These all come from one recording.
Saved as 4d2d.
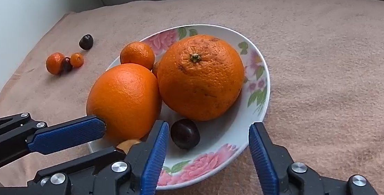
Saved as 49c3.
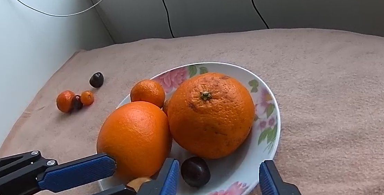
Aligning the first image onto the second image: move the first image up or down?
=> Down.
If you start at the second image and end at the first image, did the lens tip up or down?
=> Down.
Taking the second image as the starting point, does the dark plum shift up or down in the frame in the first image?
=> Up.
